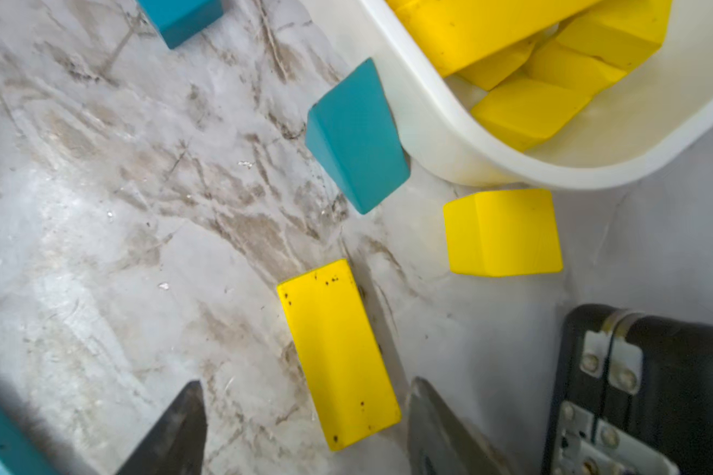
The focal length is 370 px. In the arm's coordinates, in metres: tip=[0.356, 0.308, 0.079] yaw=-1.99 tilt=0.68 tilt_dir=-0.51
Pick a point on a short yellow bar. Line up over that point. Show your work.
Short yellow bar: at (336, 353)
Where the gripper would land: (300, 361)
Gap right in the picture ≈ 0.013 m
Gap up in the picture ≈ 0.003 m
Picture right, in the arm's axes = (cos(yaw), sin(yaw)) = (cos(-1.99), sin(-1.99)) = (-0.407, -0.913)
Picture up, in the arm's axes = (-sin(yaw), cos(yaw)) = (0.913, -0.407)
Move = gap right × picture right + gap up × picture up = 0.013 × (-0.407, -0.913) + 0.003 × (0.913, -0.407) = (-0.003, -0.013) m
Target = tip + move = (0.356, 0.308) + (-0.003, -0.013) = (0.353, 0.295) m
Distance to move = √((-0.003)² + (-0.013)²) = 0.013 m
Lined up to begin with (within 0.02 m)? 0.013 < 0.02, so yes
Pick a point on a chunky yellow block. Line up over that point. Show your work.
Chunky yellow block: at (502, 230)
Where the gripper would land: (300, 361)
Gap right in the picture ≈ 0.072 m
Gap up in the picture ≈ 0.045 m
Picture right, in the arm's axes = (cos(yaw), sin(yaw)) = (cos(-1.99), sin(-1.99)) = (-0.407, -0.913)
Picture up, in the arm's axes = (-sin(yaw), cos(yaw)) = (0.913, -0.407)
Move = gap right × picture right + gap up × picture up = 0.072 × (-0.407, -0.913) + 0.045 × (0.913, -0.407) = (0.012, -0.084) m
Target = tip + move = (0.356, 0.308) + (0.012, -0.084) = (0.368, 0.224) m
Distance to move = √(0.012² + (-0.084)²) = 0.085 m
Lined up to begin with (within 0.02 m)? 0.085 ≥ 0.02, so no
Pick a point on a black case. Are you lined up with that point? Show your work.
Black case: at (695, 404)
Where the gripper would land: (300, 361)
Gap right in the picture ≈ 0.108 m
Gap up in the picture ≈ -0.002 m
Picture right, in the arm's axes = (cos(yaw), sin(yaw)) = (cos(-1.99), sin(-1.99)) = (-0.407, -0.913)
Picture up, in the arm's axes = (-sin(yaw), cos(yaw)) = (0.913, -0.407)
Move = gap right × picture right + gap up × picture up = 0.108 × (-0.407, -0.913) + (-0.002) × (0.913, -0.407) = (-0.046, -0.098) m
Target = tip + move = (0.356, 0.308) + (-0.046, -0.098) = (0.310, 0.210) m
Distance to move = √((-0.046)² + (-0.098)²) = 0.108 m
Lined up (within 0.02 m)? 0.108 ≥ 0.02, so no
